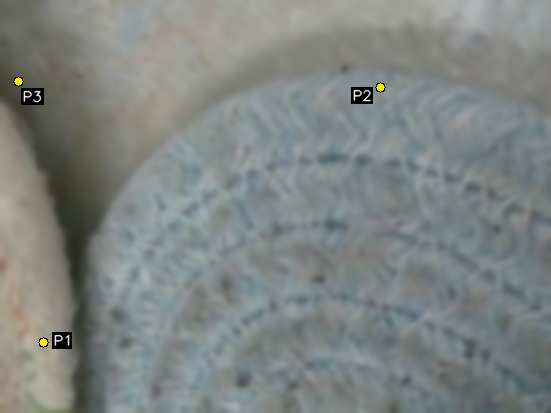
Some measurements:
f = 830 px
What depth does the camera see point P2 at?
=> 3.5 in
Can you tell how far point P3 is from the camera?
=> 5.2 in
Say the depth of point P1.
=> 4.8 in
